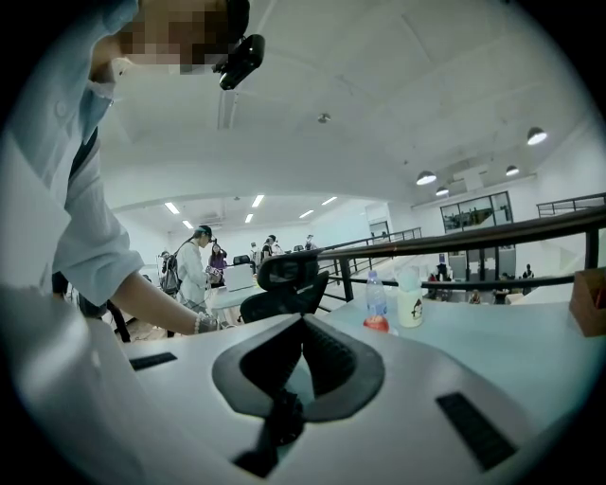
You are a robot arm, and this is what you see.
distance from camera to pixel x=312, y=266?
0.61 m

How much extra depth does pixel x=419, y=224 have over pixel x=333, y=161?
2.06 m

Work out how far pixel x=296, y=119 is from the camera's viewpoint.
2.25 m

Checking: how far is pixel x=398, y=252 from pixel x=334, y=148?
3.29 m

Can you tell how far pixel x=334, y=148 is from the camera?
3.01 m

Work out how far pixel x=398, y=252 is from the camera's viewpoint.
0.71 m

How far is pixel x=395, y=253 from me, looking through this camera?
0.72 m

